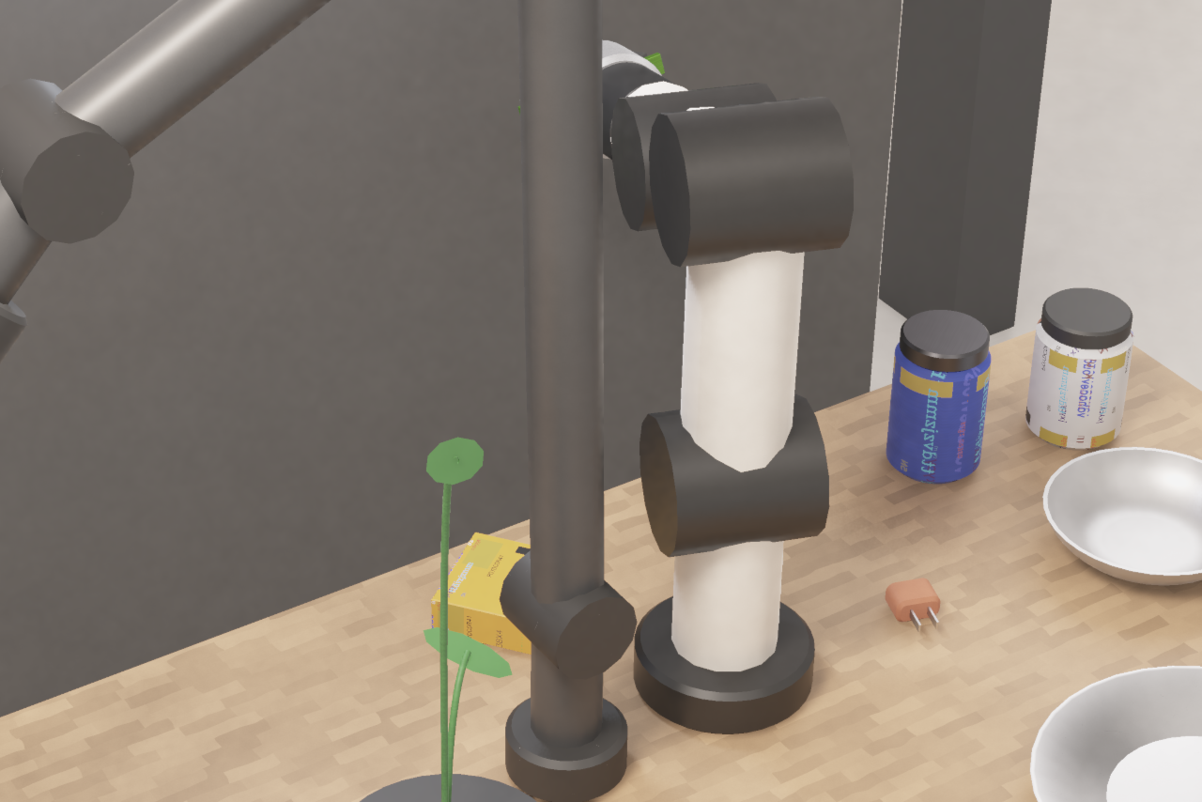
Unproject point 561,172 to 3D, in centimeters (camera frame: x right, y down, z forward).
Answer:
(-2.2, -12.4, 152.5)

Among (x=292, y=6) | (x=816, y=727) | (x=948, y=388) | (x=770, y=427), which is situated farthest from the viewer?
(x=948, y=388)

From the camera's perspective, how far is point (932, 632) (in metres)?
1.917

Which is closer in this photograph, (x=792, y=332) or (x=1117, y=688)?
(x=792, y=332)

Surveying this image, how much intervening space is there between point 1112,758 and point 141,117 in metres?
0.792

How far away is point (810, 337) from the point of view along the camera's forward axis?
2.500m

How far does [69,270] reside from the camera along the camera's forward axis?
2.021m

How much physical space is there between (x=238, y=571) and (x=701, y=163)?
782 millimetres

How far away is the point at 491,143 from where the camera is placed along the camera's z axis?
2.184m

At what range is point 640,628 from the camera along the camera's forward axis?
1860mm

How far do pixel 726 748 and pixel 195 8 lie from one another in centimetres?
66.8

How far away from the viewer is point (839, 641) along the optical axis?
190.7 centimetres

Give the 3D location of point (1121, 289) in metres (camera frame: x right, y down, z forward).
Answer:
(0.691, -0.148, 3.746)

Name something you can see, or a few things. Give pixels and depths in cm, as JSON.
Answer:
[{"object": "charger", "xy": [913, 601], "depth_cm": 191.6}, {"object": "jar", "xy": [938, 396], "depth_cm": 201.0}]

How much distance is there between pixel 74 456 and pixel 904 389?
2.026ft

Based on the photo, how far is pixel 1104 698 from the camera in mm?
1834

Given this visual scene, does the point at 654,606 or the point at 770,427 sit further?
the point at 654,606

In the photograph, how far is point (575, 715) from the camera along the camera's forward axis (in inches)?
68.73
